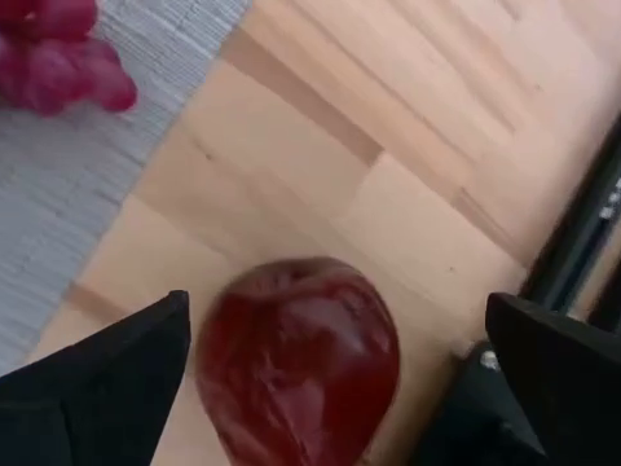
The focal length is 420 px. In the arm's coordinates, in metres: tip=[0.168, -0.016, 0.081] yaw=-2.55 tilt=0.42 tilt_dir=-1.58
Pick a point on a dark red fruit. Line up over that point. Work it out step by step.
Dark red fruit: pixel (298, 363)
Where the gripper would land: (290, 279)
Offset right in the picture ≈ -0.001 m
Offset up in the picture ≈ -0.029 m
Picture right, in the arm's axes = (cos(yaw), sin(yaw)) = (cos(-2.55), sin(-2.55)) = (-0.830, -0.558)
Picture up, in the arm's axes = (-sin(yaw), cos(yaw)) = (0.558, -0.830)
Move = offset right × picture right + offset up × picture up = -0.001 × (-0.830, -0.558) + (-0.029) × (0.558, -0.830) = (-0.015, 0.025) m
Goal = tip + move = (0.168, -0.016) + (-0.015, 0.025) = (0.153, 0.009) m
Distance to move = √((-0.015)² + 0.025²) = 0.029 m
Already lined up (within 0.02 m)? 0.029 ≥ 0.02, so no
